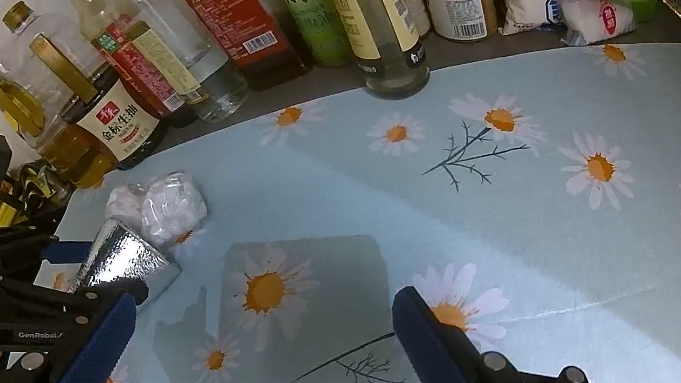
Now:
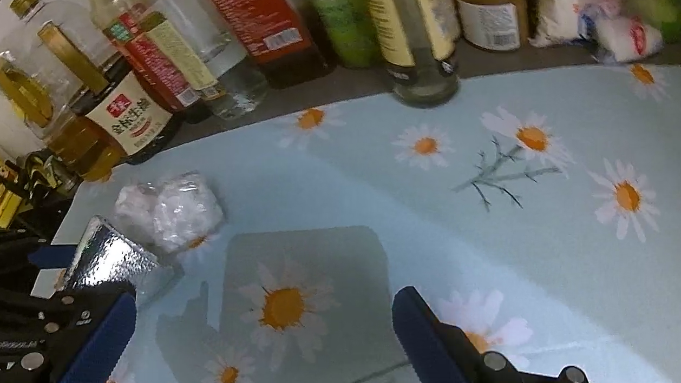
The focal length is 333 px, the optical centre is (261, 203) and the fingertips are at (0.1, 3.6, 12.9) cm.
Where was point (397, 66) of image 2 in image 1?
[365, 60]
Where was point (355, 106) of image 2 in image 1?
[331, 102]
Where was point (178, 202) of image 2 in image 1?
[164, 198]
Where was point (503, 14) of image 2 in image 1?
[469, 5]
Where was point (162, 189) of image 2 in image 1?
[149, 187]
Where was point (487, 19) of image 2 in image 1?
[454, 12]
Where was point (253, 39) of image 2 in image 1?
[233, 43]
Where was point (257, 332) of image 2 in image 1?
[242, 316]
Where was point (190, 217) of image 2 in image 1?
[176, 212]
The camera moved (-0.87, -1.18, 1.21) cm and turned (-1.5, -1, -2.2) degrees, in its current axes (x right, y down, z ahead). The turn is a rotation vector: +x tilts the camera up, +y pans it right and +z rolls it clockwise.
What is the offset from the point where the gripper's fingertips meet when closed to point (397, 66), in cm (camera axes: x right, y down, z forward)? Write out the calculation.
In image 1: (365, 60)
Lens distortion: too large to triangulate
Depth: about 19.4 cm
Right of the camera: about 9.0 cm
Down from the camera: about -9.0 cm
Offset = (right, down, depth) - fingertips = (9.0, -9.0, 19.4) - (0.1, 3.6, 12.9) = (8.9, -12.6, 6.5) cm
If I closed now, would that point be between the fingertips? no
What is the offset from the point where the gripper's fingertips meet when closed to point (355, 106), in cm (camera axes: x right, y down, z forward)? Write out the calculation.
In image 1: (331, 102)
Lens distortion: too large to triangulate
Depth: about 24.9 cm
Right of the camera: about 7.5 cm
Down from the camera: about -7.6 cm
Offset = (right, down, depth) - fingertips = (7.5, -7.6, 24.9) - (0.1, 3.6, 12.9) = (7.4, -11.2, 12.0) cm
If I closed now, would that point be between the fingertips? no
